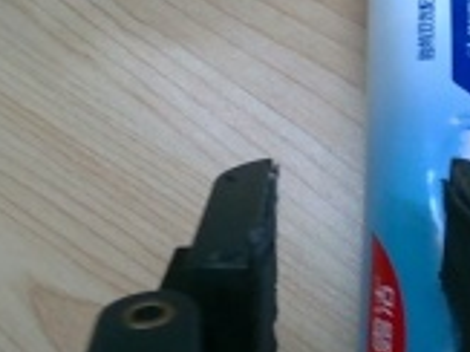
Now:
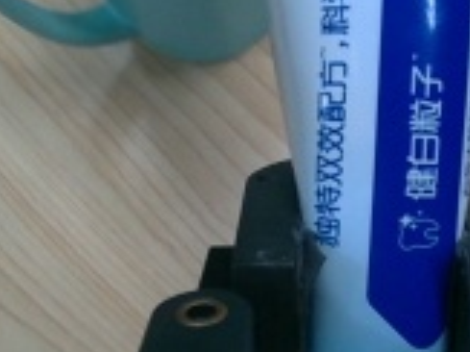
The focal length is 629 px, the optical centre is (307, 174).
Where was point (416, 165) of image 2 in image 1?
moved
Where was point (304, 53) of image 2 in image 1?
moved
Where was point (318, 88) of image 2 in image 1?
moved
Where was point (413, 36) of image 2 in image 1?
moved
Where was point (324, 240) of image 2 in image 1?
moved
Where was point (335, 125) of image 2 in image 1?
moved
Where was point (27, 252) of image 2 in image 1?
out of view
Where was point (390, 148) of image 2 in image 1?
moved
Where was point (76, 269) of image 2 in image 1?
out of view
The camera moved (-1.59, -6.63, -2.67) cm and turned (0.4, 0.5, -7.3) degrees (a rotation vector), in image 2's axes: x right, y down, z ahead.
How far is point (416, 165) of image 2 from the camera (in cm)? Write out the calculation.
Same point in image 1: it moved, so can't triangulate
Depth by eye ≈ 7.4 cm
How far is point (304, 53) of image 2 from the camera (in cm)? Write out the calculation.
Same point in image 1: it moved, so can't triangulate
Depth by eye ≈ 7.5 cm
